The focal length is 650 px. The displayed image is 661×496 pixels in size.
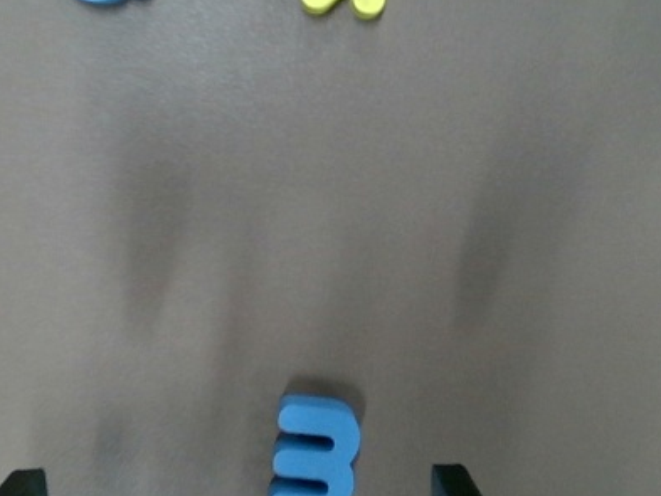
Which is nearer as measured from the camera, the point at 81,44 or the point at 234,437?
the point at 81,44

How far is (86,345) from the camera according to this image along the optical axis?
0.182 meters

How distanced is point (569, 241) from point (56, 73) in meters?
0.149

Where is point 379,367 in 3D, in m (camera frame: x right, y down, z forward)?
(0.014, 0.034, 0.190)

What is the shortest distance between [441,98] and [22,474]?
13.9 cm

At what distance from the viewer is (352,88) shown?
17.6 cm

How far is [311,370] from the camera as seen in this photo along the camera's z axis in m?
0.189

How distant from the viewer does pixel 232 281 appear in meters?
0.182

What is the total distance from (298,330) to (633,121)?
10.9cm

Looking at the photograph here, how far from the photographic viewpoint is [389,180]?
181 millimetres

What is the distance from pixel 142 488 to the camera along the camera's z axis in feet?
0.625

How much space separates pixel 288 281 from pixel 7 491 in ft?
0.285

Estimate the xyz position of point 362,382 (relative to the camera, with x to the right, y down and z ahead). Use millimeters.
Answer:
(9, 39, 191)

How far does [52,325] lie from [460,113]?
0.420 ft

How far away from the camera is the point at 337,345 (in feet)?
0.617

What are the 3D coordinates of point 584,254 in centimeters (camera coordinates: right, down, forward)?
(7.2, 0.2, 19.0)

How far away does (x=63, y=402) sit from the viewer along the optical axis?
18.4cm

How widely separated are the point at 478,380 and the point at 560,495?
0.046m

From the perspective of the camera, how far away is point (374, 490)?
7.76 inches
